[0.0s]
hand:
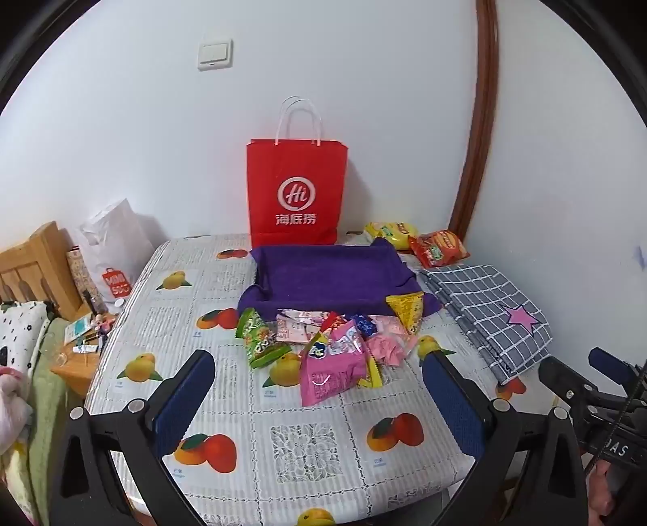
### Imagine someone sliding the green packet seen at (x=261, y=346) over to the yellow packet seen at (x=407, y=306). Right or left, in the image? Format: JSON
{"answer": "right"}

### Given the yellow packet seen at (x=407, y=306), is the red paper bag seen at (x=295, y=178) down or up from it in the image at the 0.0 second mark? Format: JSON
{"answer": "up"}

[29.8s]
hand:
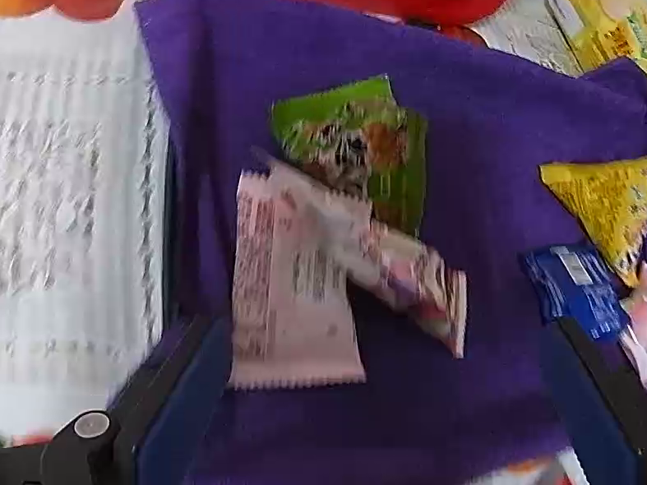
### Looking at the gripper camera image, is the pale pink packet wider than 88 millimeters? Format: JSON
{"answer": false}

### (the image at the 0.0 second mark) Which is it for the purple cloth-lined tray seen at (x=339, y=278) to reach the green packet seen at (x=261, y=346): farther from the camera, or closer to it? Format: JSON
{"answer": "closer"}

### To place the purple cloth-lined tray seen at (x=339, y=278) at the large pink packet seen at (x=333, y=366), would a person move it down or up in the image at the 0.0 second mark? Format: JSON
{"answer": "down"}

